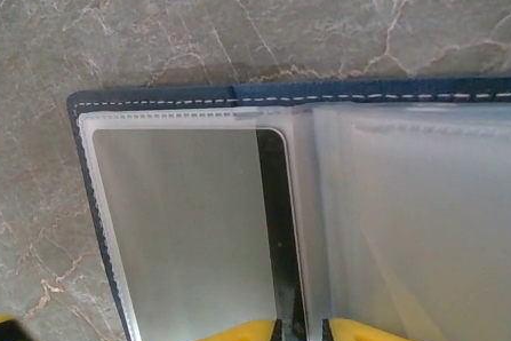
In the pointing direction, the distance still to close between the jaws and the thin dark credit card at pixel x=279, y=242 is 9 millimeters.
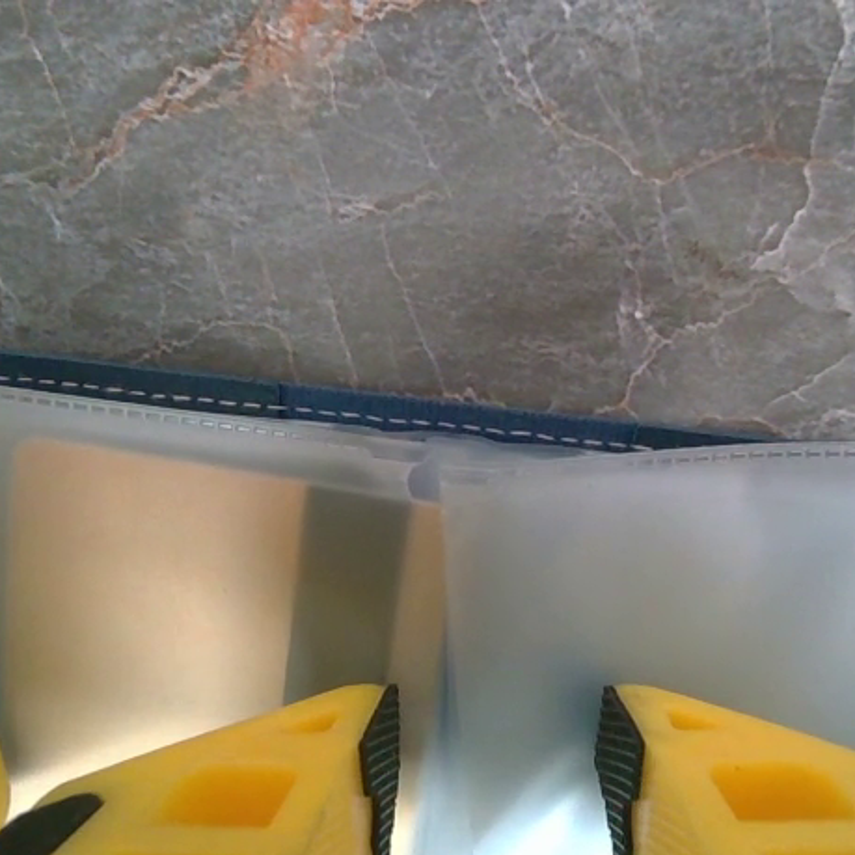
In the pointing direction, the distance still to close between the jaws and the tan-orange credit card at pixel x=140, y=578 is 7 millimeters.
